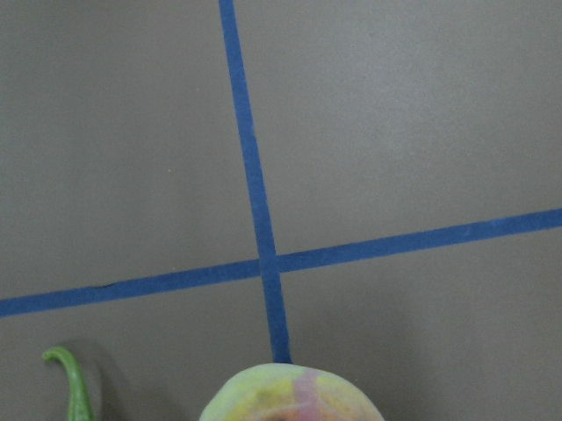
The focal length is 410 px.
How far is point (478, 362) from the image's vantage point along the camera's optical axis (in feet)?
0.675

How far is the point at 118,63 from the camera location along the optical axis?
0.920 ft

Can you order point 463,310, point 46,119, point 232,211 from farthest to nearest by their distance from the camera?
point 46,119 > point 232,211 > point 463,310

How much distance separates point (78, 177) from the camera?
25.8 cm

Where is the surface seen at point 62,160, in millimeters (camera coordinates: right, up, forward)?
(-142, 32, 262)

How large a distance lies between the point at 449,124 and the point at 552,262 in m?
0.095

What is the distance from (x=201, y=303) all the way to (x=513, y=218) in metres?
0.179

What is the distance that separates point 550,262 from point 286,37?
0.688 ft

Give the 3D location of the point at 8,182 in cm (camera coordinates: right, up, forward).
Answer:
(-17.7, 1.7, 26.2)

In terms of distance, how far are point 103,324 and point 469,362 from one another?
19.8 centimetres

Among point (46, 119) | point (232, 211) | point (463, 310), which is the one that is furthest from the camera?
point (46, 119)

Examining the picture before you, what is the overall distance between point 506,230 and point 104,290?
0.229 meters

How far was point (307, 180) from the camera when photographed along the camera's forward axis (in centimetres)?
24.2

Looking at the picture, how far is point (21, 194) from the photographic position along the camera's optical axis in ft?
0.847

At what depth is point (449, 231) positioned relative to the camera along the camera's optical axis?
22.4cm

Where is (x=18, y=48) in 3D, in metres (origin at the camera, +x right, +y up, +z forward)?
(-0.191, 0.117, 0.294)

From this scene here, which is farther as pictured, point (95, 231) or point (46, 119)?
point (46, 119)

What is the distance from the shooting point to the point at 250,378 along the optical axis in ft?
0.558

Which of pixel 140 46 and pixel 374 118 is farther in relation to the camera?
pixel 140 46

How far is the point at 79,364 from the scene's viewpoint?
0.224 metres

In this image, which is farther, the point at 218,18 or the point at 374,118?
the point at 218,18

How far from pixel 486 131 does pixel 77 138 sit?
0.257 meters

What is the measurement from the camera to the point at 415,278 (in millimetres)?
220
